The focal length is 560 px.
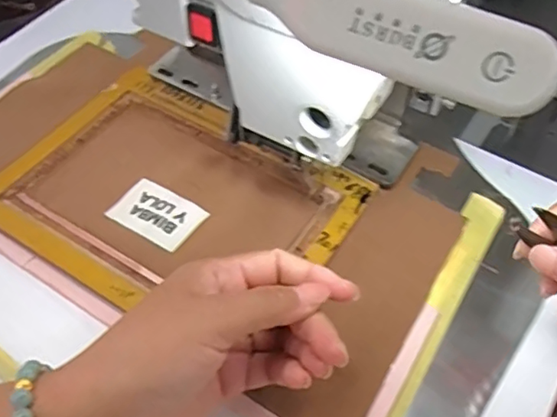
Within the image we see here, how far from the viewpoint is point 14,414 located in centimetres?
21.1

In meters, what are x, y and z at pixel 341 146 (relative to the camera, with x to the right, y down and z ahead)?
(0.033, -0.032, 0.295)

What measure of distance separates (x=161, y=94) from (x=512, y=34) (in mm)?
316

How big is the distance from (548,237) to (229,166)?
0.733 feet

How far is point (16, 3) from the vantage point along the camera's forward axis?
56.4 centimetres

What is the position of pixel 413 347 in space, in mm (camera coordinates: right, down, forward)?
(78, 81, 327)

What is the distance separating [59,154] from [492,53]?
324 mm

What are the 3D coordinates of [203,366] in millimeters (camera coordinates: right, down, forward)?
(-31, 65, 232)

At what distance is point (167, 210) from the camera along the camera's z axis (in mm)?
378

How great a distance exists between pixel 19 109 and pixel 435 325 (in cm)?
35.0

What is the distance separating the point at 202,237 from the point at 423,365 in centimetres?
15.8

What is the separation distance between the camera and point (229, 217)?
1.256 ft

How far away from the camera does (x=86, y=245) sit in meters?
0.362

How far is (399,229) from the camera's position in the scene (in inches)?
14.82

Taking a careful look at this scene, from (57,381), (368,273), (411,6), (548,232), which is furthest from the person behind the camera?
(368,273)

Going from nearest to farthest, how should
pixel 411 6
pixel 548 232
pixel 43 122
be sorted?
1. pixel 411 6
2. pixel 548 232
3. pixel 43 122

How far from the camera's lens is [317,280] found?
27.6cm

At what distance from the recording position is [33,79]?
469mm

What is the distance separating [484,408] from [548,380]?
0.042 meters

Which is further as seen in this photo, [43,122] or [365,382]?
[43,122]

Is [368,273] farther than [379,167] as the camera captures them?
No

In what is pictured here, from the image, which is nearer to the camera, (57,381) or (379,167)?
(57,381)
